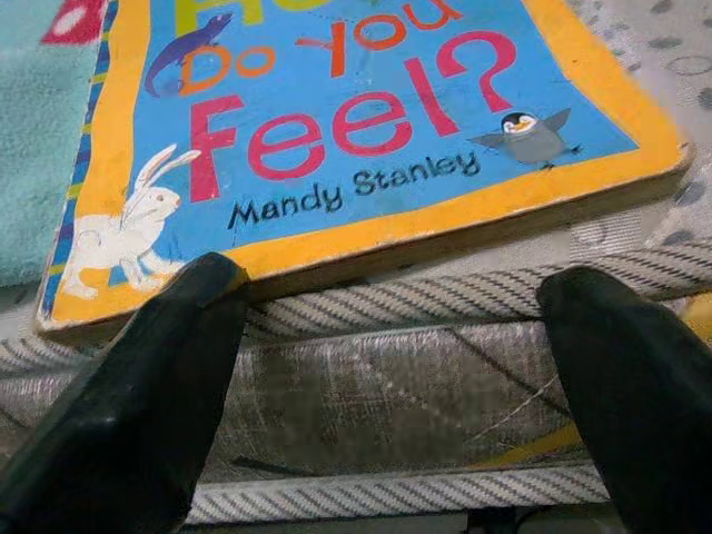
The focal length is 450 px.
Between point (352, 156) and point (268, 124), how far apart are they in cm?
3.1

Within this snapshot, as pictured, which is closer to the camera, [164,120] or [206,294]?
[206,294]

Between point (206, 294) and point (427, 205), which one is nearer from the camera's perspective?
point (206, 294)

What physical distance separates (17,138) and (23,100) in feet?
0.068

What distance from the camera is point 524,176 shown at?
0.105 meters

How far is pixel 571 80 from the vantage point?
119mm

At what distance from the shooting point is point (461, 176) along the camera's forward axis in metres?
0.109

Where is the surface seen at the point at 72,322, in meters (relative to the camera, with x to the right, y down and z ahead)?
(-0.068, 0.014, 0.107)

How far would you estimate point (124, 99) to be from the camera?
0.493ft

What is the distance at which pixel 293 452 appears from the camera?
11.8cm

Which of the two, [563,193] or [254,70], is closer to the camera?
[563,193]

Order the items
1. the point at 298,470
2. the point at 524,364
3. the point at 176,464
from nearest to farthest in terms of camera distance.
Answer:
the point at 176,464, the point at 524,364, the point at 298,470

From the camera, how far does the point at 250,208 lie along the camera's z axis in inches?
4.55

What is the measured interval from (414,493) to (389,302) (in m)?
0.057

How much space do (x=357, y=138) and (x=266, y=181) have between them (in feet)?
0.089

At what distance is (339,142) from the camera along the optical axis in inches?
4.81

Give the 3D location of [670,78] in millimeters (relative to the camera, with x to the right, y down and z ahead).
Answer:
(82, -49, 119)

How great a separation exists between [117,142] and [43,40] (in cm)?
11.5

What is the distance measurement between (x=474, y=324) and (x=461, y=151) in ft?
0.143

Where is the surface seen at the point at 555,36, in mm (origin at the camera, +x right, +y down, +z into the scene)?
(57, -66, 130)

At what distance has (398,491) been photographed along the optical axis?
122 millimetres

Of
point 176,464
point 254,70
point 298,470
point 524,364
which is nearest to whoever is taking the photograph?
point 176,464

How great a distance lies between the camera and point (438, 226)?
0.103 meters
